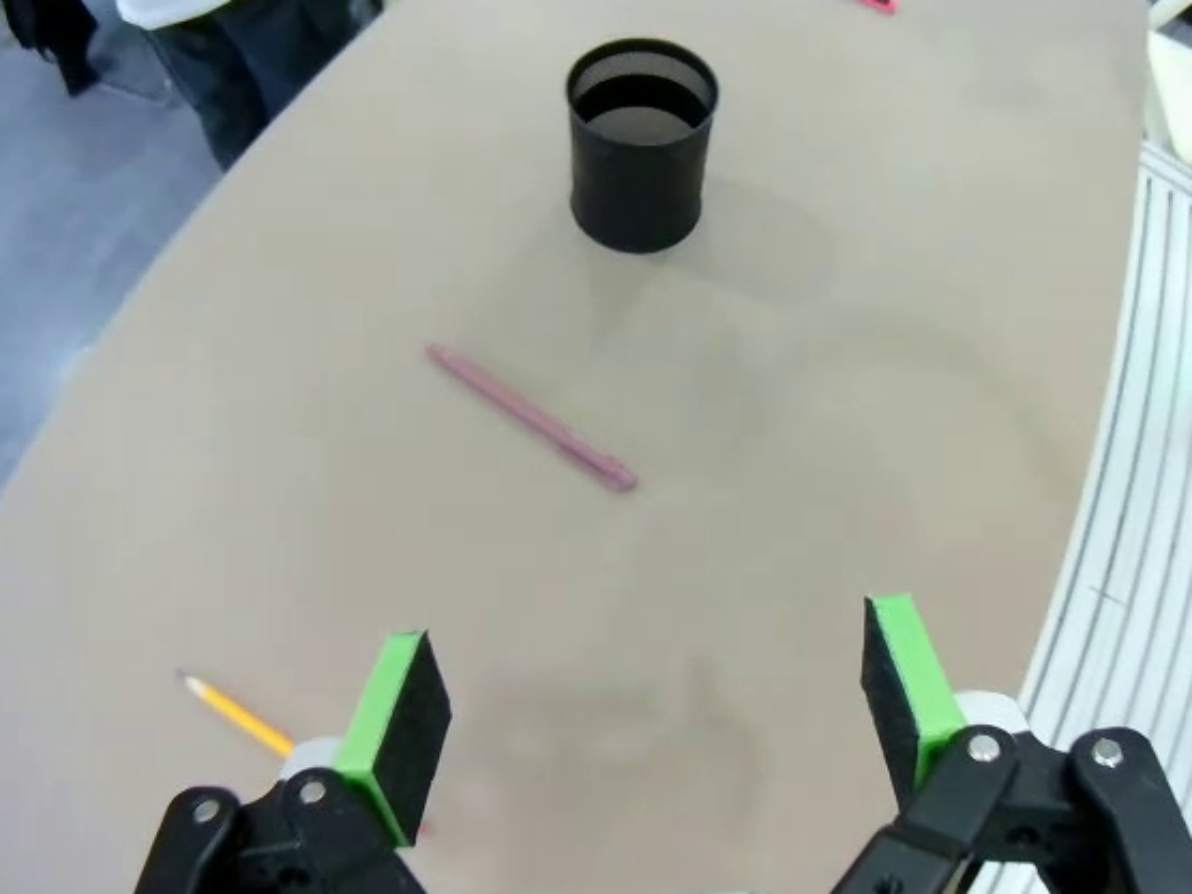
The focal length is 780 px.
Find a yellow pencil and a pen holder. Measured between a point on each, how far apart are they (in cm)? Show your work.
Yellow pencil: at (219, 702), depth ≈ 35.2 cm
Pen holder: at (644, 97), depth ≈ 43.3 cm
Difference across the image ≈ 40.7 cm
Depth difference = 43.3 - 35.2 = 8.1 cm
Total distance = √(difference across the image² + depth difference²) = √(40.7² + 8.1²) = 41.5 cm
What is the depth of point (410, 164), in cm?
48.9
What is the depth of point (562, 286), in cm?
45.6
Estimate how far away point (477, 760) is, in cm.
35.6
